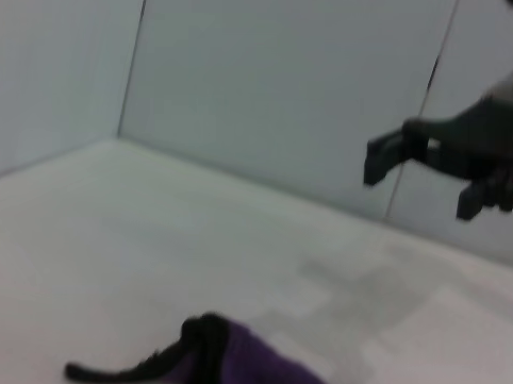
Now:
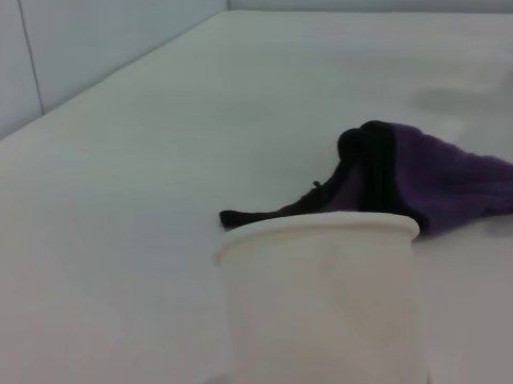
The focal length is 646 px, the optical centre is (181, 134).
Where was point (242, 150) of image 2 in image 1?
[98, 297]
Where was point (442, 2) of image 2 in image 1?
[296, 187]
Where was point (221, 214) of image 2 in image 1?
[66, 366]
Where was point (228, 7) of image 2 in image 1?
[117, 133]
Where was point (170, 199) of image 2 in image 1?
[22, 337]
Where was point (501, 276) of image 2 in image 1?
out of view
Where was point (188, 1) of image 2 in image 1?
[84, 123]
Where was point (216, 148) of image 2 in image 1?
[76, 289]
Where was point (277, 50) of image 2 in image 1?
[151, 194]
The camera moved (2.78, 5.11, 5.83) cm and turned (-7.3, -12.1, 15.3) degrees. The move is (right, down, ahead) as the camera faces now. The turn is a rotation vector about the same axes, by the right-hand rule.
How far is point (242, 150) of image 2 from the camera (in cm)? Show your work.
In image 1: (98, 297)
Lens distortion: small
With the camera's turn undone = (98, 297) rotated by (7.3, 12.1, -15.3) degrees = (268, 210)
Shift in y = 210 - 150 = 60 px
Pixels from centre = 210 - 134 = 76 px
Depth = (focal length × move down - pixels from centre × move ahead) / shift = (646 × 5.11 - 76 × 5.83) / 60 = (3301.06 - 443.08) / 60 = 2857.98 / 60 = 47.6 cm
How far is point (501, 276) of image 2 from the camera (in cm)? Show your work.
In image 1: out of view, so can't triangulate
Depth by eye ≈ 32.1 cm
